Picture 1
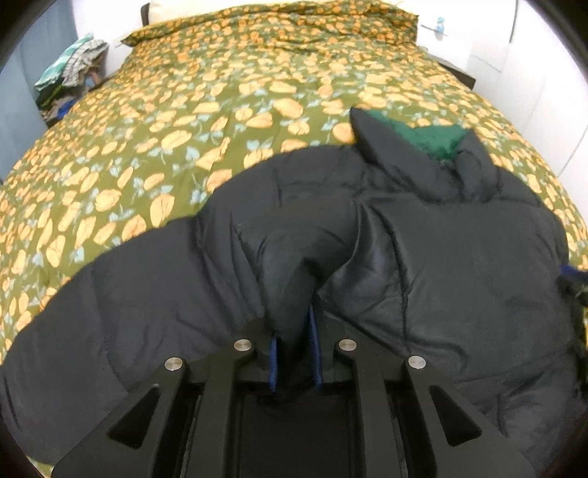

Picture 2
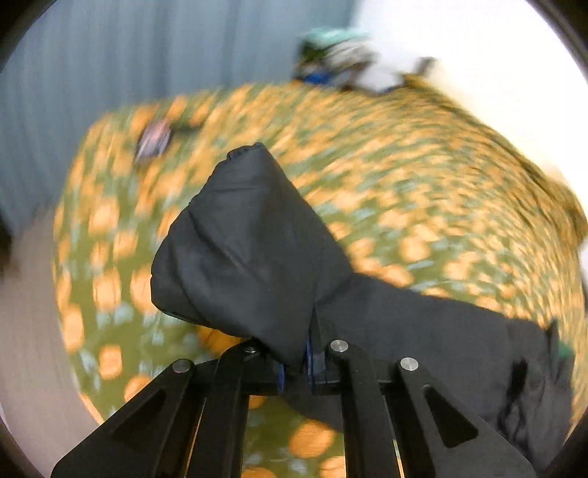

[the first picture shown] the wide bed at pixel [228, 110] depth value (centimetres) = 28.2
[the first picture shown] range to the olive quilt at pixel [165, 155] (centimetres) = 23.1
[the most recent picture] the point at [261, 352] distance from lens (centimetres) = 7.8
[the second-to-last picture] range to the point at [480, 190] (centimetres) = 17.5
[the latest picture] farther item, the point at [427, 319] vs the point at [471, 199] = point at [471, 199]
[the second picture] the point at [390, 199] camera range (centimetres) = 36.0
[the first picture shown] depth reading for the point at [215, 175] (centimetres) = 21.2
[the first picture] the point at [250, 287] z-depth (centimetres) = 13.2
